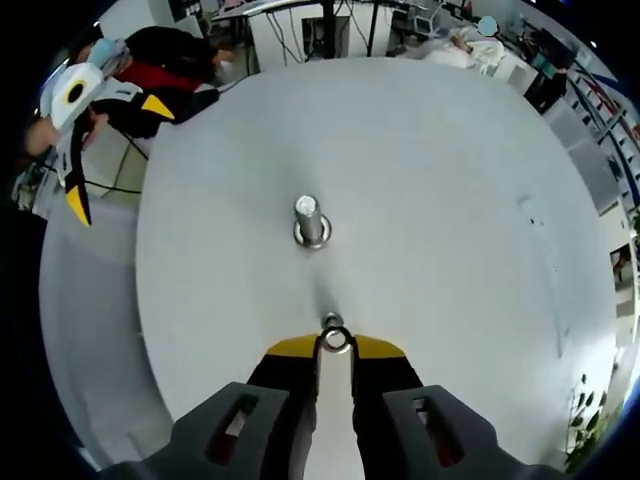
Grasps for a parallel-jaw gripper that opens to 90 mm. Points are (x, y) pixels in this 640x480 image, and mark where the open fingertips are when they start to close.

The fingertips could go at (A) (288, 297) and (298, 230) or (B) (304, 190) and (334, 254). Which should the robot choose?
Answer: B

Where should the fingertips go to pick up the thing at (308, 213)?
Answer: [[285, 225], [333, 219]]

